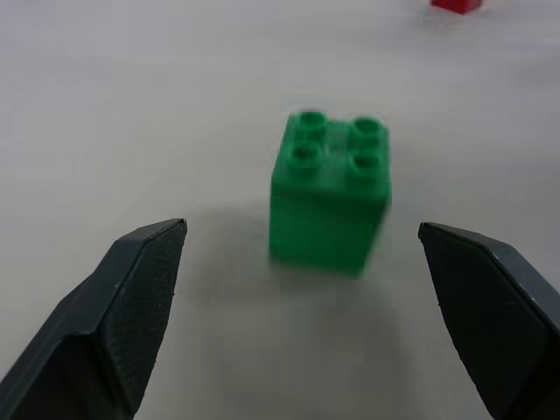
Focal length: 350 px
* **depth difference (the point at x=442, y=256 farther than the point at x=500, y=277):** 2.2 centimeters
* **distance from the point at x=325, y=192 to the point at x=333, y=290:** 3.4 centimeters
* **the point at x=295, y=371 to the point at x=500, y=277 dist:** 5.5 centimeters
* **the point at x=135, y=386 camera depth:** 6.5 centimeters
* **real distance the point at x=346, y=199 to the point at x=135, y=386:** 6.4 centimeters
* **estimated depth of the point at x=325, y=192:** 9.2 centimeters
